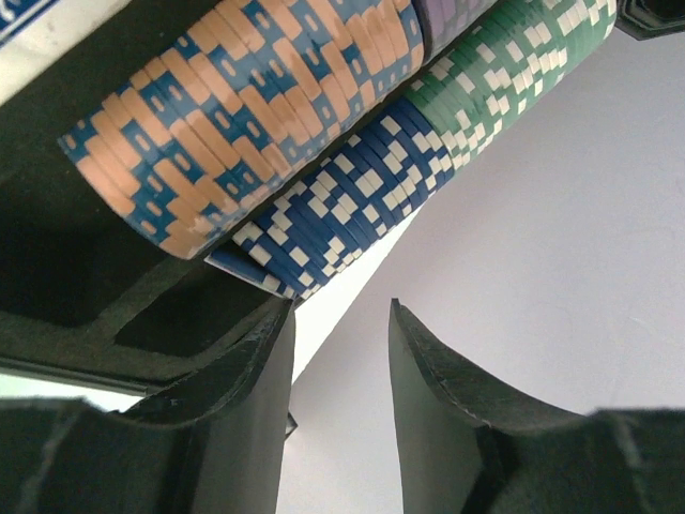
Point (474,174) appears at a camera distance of 324 mm.
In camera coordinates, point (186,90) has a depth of 81 mm.
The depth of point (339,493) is 402 mm.
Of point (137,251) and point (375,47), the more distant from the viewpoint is point (137,251).
